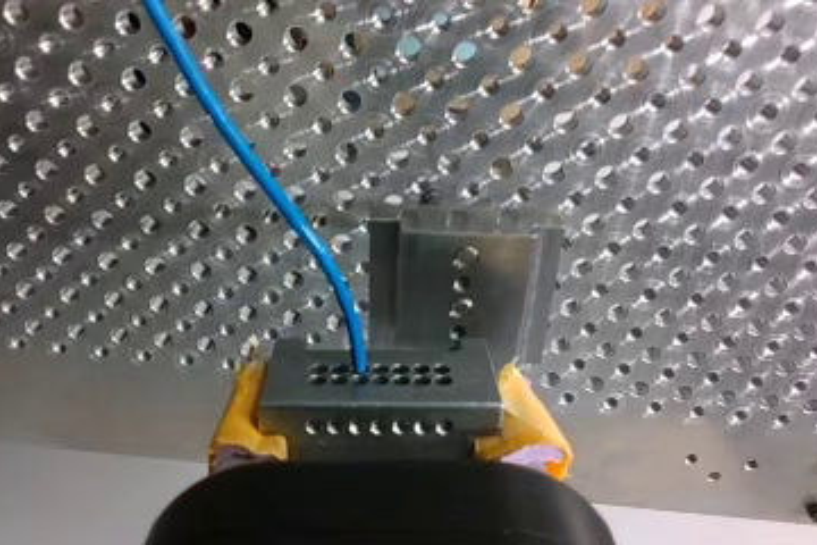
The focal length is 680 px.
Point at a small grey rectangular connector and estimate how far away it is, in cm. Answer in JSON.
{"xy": [405, 412], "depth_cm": 12.4}
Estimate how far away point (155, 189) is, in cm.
27.9
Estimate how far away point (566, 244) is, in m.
0.28
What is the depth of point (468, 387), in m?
0.13
